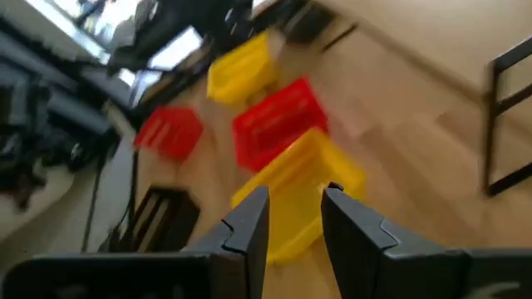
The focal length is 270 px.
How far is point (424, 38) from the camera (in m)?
0.43
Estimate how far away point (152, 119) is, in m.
0.63
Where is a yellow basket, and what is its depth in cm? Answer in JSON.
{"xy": [243, 71], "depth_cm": 60.3}
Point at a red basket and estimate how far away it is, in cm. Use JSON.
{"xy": [169, 134], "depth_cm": 59.0}
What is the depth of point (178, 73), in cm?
74.7
